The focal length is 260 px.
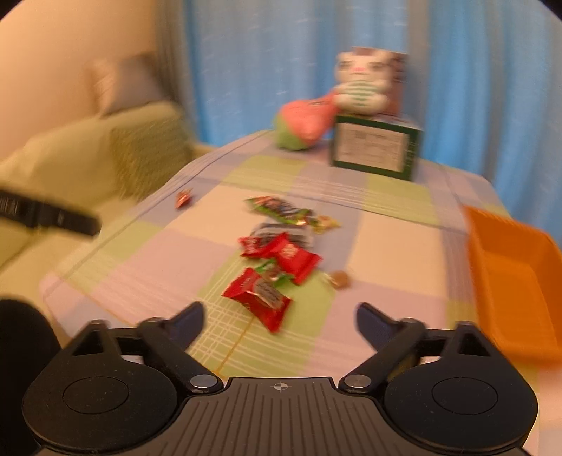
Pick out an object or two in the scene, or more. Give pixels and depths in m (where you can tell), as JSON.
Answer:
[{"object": "crinkled red snack packet", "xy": [258, 297], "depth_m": 0.255}, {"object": "orange plastic tray", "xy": [516, 277]}]

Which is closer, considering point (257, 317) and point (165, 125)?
point (257, 317)

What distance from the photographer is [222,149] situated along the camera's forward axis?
70.1 centimetres

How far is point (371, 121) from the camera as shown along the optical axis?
505 mm

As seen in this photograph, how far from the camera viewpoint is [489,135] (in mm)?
551

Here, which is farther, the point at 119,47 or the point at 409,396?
the point at 119,47

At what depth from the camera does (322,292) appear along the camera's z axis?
0.300 m

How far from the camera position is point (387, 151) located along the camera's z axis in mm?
527

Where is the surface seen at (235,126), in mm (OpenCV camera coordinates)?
(-233, -608, 1270)

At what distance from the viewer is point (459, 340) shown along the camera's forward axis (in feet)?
0.221

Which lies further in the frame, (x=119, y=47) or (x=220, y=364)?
(x=119, y=47)

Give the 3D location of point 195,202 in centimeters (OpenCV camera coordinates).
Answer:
(-15.8, -7.4, 47.0)

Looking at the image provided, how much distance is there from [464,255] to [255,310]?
1.073ft

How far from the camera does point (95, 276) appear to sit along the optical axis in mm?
317

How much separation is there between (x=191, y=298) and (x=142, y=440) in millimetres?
272

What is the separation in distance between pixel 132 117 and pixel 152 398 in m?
1.448

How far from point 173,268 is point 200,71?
1308 millimetres

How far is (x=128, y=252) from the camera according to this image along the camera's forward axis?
35.9 centimetres
